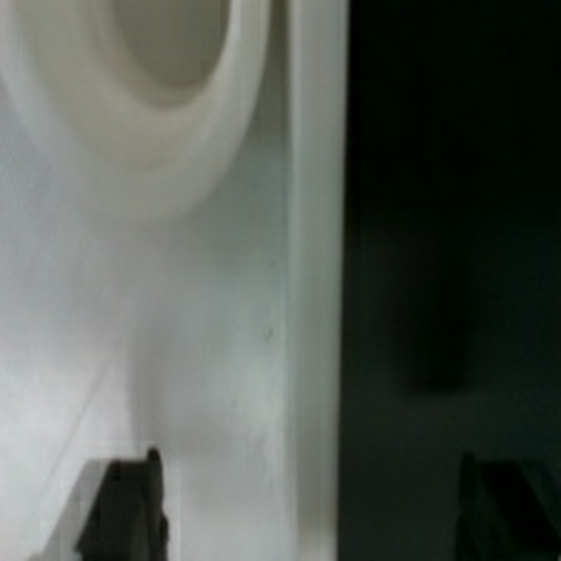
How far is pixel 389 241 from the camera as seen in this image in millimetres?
92

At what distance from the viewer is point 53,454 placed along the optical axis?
102mm

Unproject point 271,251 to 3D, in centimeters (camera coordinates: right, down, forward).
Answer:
(-0.3, -0.3, 9.2)

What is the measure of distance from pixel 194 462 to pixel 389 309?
5.5cm

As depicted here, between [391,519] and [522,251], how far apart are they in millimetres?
51

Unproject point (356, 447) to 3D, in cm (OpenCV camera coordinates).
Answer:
(1.9, 2.5, 10.4)

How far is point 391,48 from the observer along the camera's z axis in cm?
8.3

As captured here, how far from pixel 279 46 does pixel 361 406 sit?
54 millimetres

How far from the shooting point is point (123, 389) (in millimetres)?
98

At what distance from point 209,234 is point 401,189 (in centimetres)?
4.4

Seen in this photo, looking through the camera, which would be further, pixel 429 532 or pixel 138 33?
pixel 429 532

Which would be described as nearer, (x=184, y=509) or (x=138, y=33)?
(x=138, y=33)

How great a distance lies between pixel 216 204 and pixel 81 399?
4.5 centimetres

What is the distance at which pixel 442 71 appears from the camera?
3.30 inches

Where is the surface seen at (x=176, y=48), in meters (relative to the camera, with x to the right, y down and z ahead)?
(-0.022, -0.026, 0.081)

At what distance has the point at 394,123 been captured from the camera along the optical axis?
0.086 meters

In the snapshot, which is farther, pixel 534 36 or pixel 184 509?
pixel 184 509

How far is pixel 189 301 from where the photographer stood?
0.094 m

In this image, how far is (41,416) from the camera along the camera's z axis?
0.099 metres

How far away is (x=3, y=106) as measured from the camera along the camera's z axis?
82 mm

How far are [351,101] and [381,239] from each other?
19 millimetres
